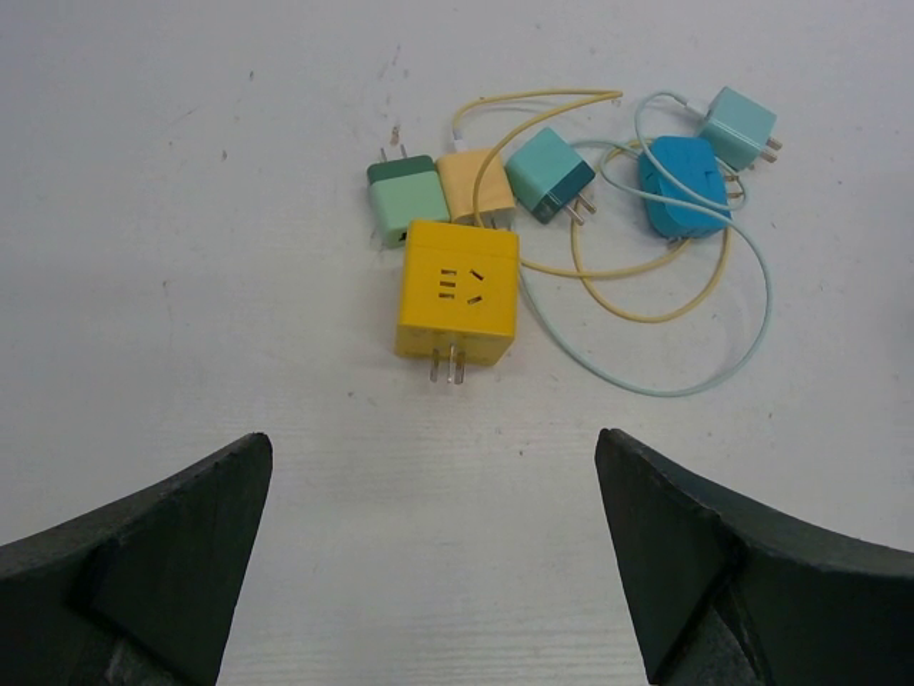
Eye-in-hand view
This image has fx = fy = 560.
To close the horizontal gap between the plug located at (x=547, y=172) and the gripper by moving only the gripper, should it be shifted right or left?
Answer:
right
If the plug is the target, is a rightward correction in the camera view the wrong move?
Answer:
no
